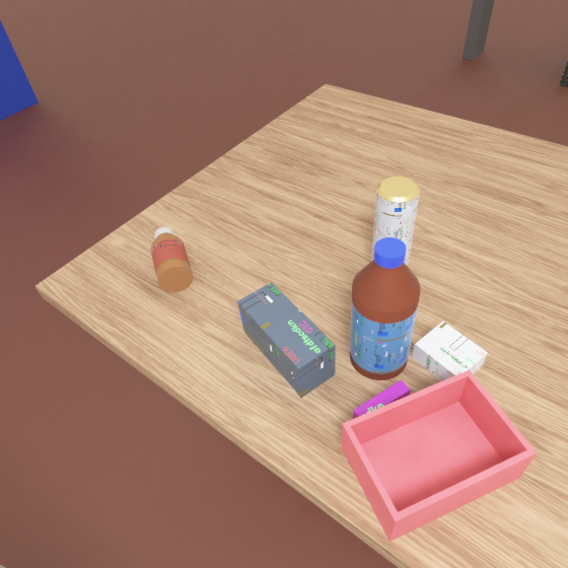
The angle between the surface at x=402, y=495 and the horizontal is 0°.
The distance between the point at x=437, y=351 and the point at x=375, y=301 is 0.13 m.
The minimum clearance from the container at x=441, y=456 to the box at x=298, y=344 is 0.08 m.
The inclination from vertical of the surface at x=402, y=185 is 90°.
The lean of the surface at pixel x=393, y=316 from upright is 1°.
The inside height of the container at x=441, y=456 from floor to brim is 0.05 m.
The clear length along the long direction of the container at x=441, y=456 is 0.14 m.
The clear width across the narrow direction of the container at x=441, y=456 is 0.09 m.
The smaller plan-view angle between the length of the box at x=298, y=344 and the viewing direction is 31°.
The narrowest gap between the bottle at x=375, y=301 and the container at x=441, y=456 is 0.05 m.
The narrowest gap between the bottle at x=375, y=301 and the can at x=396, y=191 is 0.10 m.
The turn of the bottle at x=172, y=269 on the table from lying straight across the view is 71°.
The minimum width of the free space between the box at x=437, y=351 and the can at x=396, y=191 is 0.11 m.
